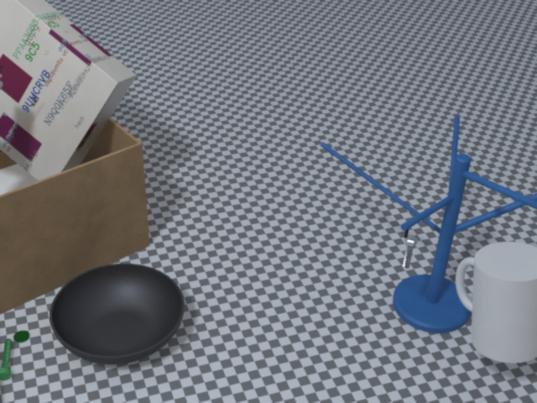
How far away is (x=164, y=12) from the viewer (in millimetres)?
1742

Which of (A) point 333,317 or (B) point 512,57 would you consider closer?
(A) point 333,317

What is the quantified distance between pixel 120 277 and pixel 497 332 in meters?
0.469

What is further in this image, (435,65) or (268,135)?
(435,65)

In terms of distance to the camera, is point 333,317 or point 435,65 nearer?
point 333,317

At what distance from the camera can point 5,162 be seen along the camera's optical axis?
126.1 cm

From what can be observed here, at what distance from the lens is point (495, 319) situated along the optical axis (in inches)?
33.20

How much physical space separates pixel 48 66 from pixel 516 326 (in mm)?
635

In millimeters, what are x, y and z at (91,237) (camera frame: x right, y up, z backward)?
(-230, -46, -1036)

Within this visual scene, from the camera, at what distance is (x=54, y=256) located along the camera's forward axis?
1012 millimetres

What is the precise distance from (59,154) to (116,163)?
0.089 meters

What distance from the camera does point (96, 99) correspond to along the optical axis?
0.996 metres

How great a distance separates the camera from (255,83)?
1.501 m

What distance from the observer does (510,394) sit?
36.55 inches

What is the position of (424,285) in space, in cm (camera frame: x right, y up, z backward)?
(20.5, -11.0, -105.2)

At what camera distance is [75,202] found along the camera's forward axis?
39.01 inches

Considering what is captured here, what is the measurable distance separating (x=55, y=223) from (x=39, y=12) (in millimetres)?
265
